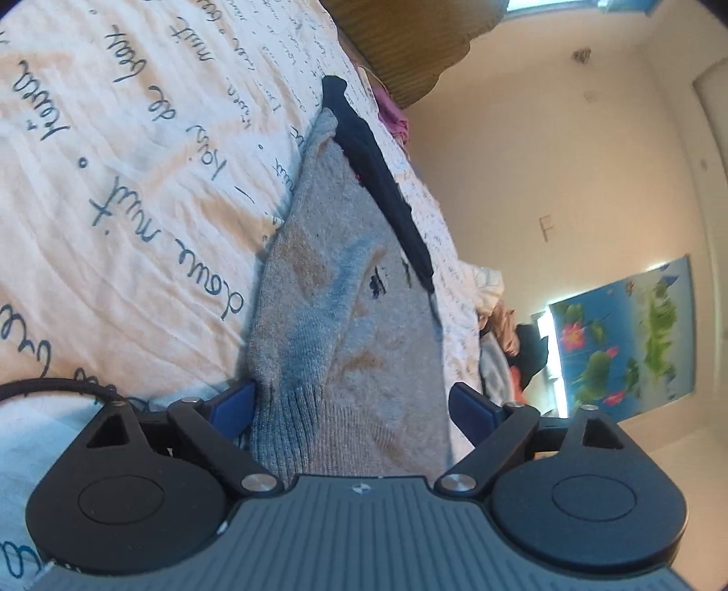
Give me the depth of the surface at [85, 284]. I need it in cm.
8.7 cm

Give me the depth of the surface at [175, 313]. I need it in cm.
12.2 cm

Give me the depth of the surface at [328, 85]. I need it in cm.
39.2 cm

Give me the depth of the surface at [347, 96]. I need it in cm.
50.7 cm

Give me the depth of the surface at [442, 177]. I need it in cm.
213.2 cm

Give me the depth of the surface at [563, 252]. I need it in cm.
202.2 cm

